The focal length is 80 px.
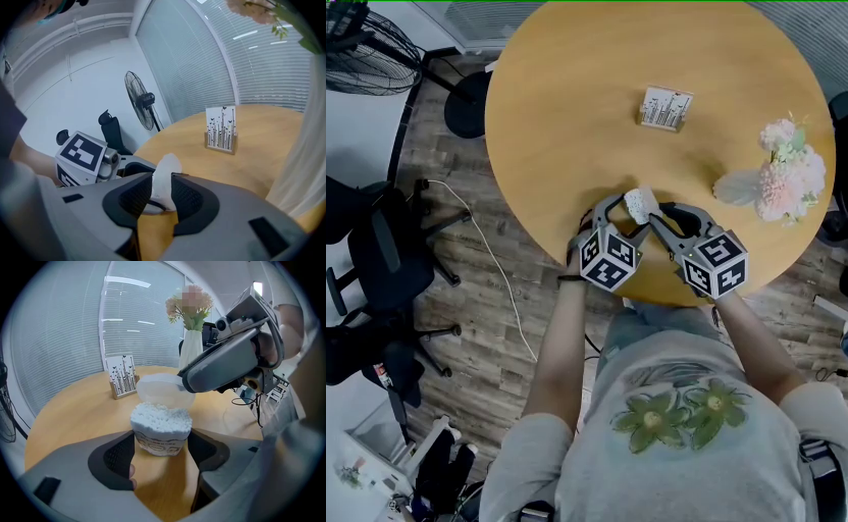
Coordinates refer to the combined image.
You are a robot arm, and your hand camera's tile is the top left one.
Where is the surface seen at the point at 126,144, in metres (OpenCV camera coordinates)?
(-0.693, 0.265, 1.476)

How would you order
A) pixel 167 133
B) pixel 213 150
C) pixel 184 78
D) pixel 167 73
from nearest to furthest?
pixel 213 150 < pixel 167 133 < pixel 184 78 < pixel 167 73

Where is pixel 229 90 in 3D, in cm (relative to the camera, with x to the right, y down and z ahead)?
(56.3, -34.4, 54.4)

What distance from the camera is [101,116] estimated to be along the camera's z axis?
3.539 ft

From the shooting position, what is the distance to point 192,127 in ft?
1.563

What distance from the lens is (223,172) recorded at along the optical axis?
0.535 ft

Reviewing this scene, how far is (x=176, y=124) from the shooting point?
2.067 feet

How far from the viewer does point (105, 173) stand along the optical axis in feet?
0.345

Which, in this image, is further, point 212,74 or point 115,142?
point 115,142

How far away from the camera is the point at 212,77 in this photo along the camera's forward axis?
1.986 ft

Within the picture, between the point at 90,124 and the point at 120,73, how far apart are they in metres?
1.067

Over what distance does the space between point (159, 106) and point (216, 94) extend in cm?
100.6

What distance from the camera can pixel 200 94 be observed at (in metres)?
0.807

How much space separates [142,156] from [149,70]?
158.2 centimetres

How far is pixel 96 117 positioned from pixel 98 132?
270 mm

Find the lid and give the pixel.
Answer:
(164,177)

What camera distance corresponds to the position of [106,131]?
3.769 feet

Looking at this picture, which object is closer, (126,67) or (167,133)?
(167,133)
